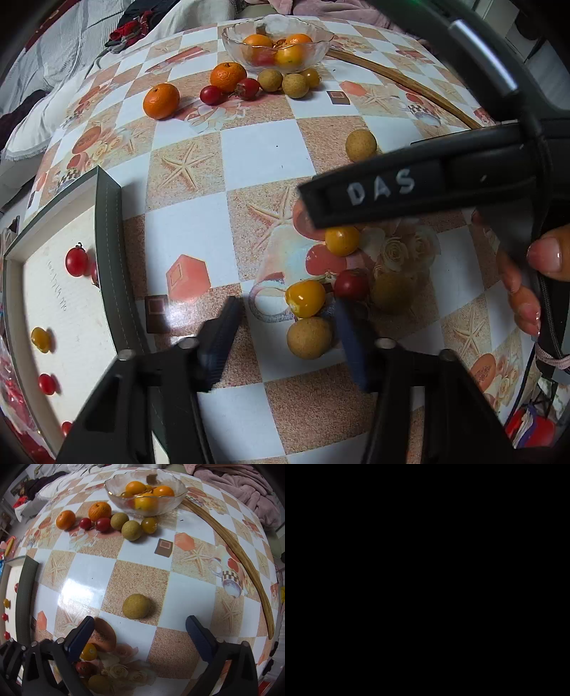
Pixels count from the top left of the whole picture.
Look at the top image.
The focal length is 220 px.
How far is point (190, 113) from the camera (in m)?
0.17
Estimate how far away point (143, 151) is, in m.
0.16
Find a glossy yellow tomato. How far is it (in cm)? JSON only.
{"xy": [305, 298], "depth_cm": 11.3}
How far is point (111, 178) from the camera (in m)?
0.13
